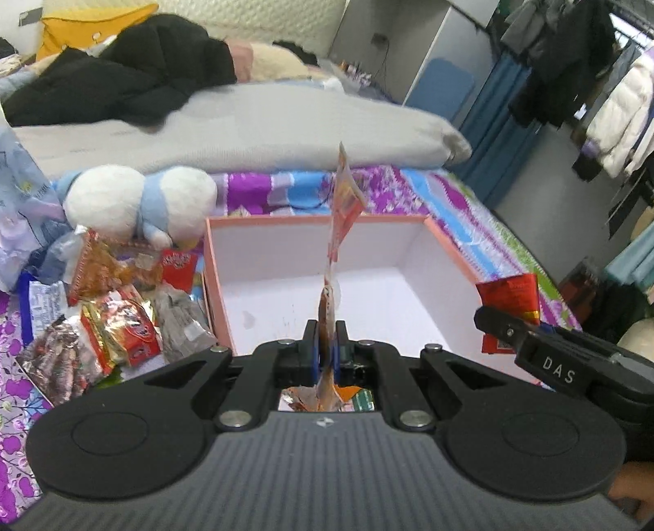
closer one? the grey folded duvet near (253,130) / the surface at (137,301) Closer: the surface at (137,301)
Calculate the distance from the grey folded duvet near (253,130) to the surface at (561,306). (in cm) About 91.2 centimeters.
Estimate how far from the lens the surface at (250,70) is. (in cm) About 91.6 centimeters from the camera.
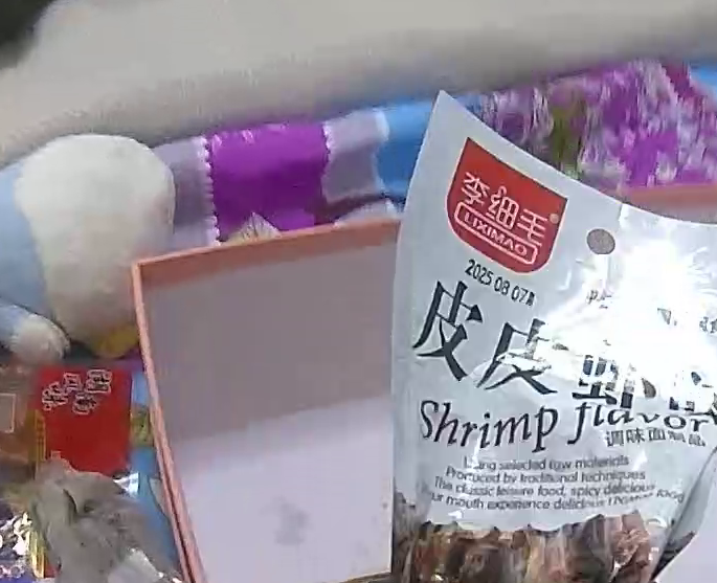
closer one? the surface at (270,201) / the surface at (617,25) Closer: the surface at (270,201)
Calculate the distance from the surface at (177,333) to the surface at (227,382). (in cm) About 4.3 centimeters.
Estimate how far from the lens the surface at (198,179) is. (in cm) About 48.1 centimeters from the camera.
